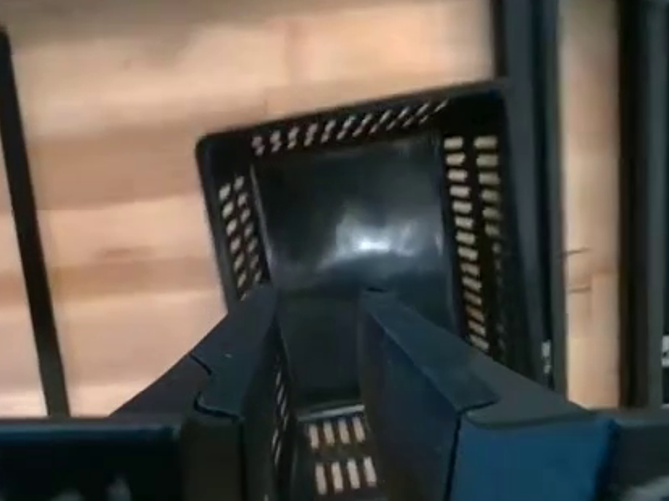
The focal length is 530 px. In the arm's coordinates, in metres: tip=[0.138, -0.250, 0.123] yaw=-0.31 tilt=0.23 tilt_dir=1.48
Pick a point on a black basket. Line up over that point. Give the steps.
Black basket: at (361, 201)
Spot straight below the gripper: (305, 220)
Offset right in the picture ≈ 0.025 m
Offset up in the picture ≈ 0.009 m
Picture right, in the arm's axes = (cos(yaw), sin(yaw)) = (cos(-0.31), sin(-0.31)) = (0.952, -0.305)
Picture up, in the arm's axes = (-sin(yaw), cos(yaw)) = (0.305, 0.952)
Move = offset right × picture right + offset up × picture up = 0.025 × (0.952, -0.305) + 0.009 × (0.305, 0.952) = (0.027, 0.001) m
Goal = tip + move = (0.138, -0.250) + (0.027, 0.001) = (0.165, -0.249) m
Length of the move = √(0.027² + 0.001²) = 0.027 m
Lined up to begin with (within 0.02 m)? 0.027 ≥ 0.02, so no
